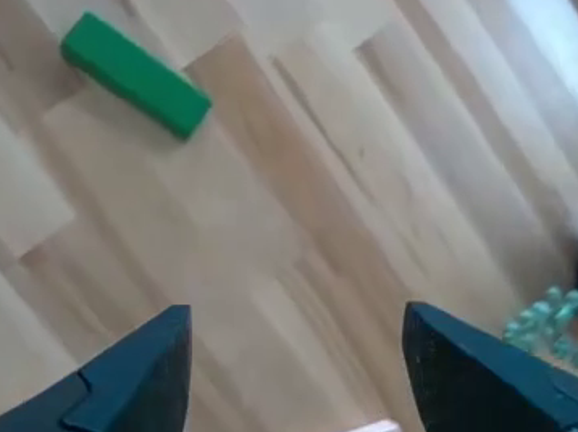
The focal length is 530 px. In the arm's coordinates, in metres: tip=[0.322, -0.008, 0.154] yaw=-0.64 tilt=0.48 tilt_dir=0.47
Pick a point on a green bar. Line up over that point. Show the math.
Green bar: at (99, 49)
Spot straight below the gripper: (201, 291)
Error right in the image ≈ -0.054 m
Error up in the image ≈ 0.117 m
Image right, in the arm's axes = (cos(yaw), sin(yaw)) = (cos(-0.64), sin(-0.64)) = (0.802, -0.597)
Image up, in the arm's axes = (-sin(yaw), cos(yaw)) = (0.597, 0.802)
Move = error right * image right + error up * image up = -0.054 * (0.802, -0.597) + 0.117 * (0.597, 0.802) = (0.027, 0.126) m
Target = tip + move = (0.322, -0.008) + (0.027, 0.126) = (0.349, 0.118) m
Length of the move = sqrt(0.027^2 + 0.126^2) = 0.129 m
Already lined up (within 0.02 m)? 0.129 >= 0.02, so no
